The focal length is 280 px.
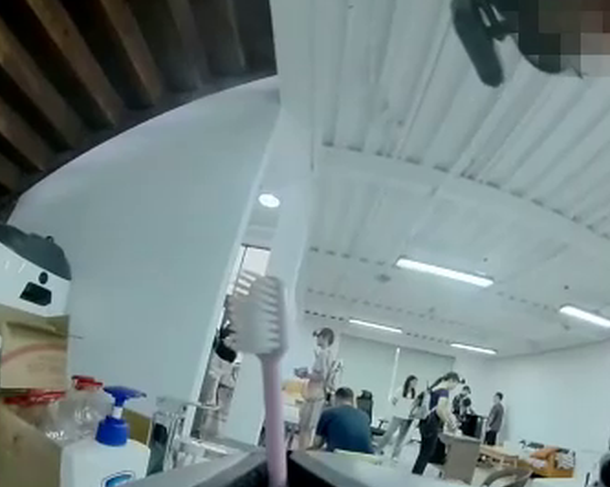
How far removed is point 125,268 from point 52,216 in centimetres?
71.7

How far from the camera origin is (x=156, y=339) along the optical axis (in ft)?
3.503

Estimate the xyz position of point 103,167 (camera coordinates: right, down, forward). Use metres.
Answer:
(-1.206, -0.539, 1.503)

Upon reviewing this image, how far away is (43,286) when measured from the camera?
0.879m

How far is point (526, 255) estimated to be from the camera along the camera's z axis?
2.843 meters

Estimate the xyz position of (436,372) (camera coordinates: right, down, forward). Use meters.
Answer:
(2.518, 2.252, 4.510)

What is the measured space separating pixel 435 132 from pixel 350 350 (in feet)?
12.248

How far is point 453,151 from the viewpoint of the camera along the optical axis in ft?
6.869

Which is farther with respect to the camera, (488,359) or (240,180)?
(488,359)

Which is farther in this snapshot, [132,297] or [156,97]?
[156,97]

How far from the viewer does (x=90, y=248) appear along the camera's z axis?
1.251 meters

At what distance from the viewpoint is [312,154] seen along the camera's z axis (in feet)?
7.138

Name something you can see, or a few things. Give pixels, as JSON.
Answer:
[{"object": "toothbrush", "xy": [264, 359]}]

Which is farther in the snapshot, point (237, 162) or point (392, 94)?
point (392, 94)

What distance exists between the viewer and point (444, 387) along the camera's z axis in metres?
2.999

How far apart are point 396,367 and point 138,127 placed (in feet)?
16.216

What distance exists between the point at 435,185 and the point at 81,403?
2.652m

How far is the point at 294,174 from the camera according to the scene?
7.854 ft
